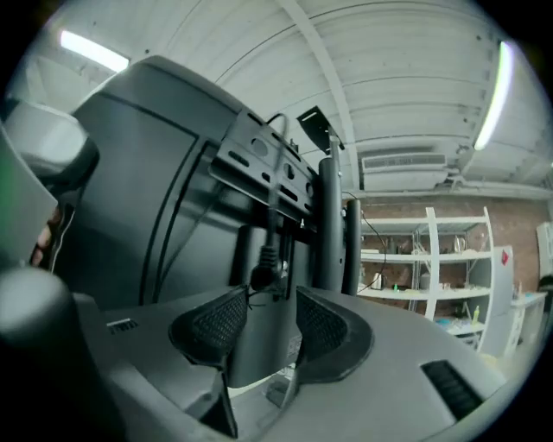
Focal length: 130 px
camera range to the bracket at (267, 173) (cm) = 18
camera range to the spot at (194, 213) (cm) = 18
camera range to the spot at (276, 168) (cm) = 19
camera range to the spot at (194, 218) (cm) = 18
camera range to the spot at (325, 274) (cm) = 21
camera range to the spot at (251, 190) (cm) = 17
